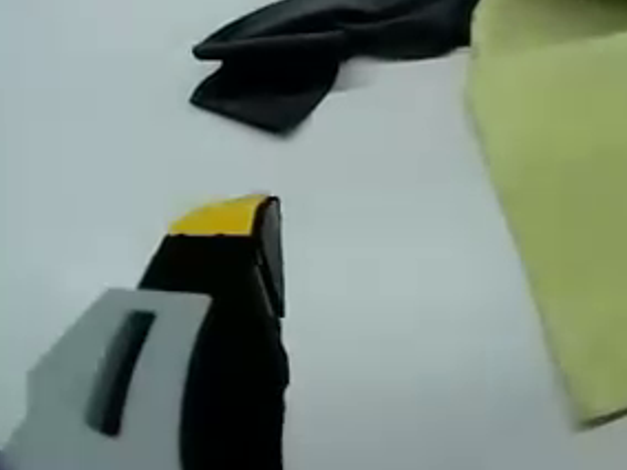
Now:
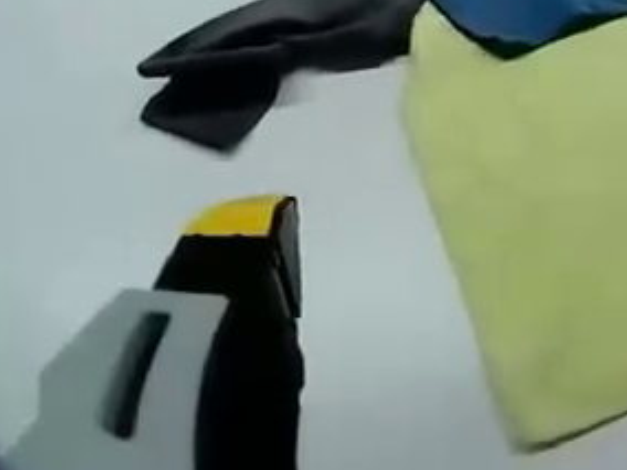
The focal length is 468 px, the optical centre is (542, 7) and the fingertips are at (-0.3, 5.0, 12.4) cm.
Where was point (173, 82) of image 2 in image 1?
[225, 66]
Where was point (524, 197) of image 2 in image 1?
[582, 184]
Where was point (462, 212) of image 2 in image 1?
[524, 197]
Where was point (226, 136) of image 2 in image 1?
[281, 119]
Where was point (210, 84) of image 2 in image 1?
[265, 69]
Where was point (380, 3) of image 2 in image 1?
out of view
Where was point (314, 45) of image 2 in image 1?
[373, 33]
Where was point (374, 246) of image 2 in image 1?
[435, 227]
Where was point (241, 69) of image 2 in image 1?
[298, 54]
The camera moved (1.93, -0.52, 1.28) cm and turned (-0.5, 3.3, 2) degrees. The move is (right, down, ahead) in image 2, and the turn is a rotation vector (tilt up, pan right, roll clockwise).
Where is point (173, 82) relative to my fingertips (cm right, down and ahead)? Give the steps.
Same point in image 1: (225, 66)
Lens distortion: too large to triangulate
Depth ≈ 23.3 cm
Right of the camera ≈ -24.3 cm
Down from the camera ≈ 4.9 cm
Offset = (right, down, depth) − fingertips = (-24.3, 4.9, 23.3) − (-0.3, 5.0, 12.4) = (-24.0, -0.1, 10.9) cm
If I closed now, would that point be between the fingertips? no
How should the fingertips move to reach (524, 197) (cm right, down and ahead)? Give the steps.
Same point in image 1: (582, 184)
Lens distortion: too large to triangulate
Depth ≈ 21.6 cm
Right of the camera ≈ -0.9 cm
Down from the camera ≈ 9.3 cm
Offset = (right, down, depth) − fingertips = (-0.9, 9.3, 21.6) − (-0.3, 5.0, 12.4) = (-0.6, 4.3, 9.2) cm
If I closed now, would that point be between the fingertips? no
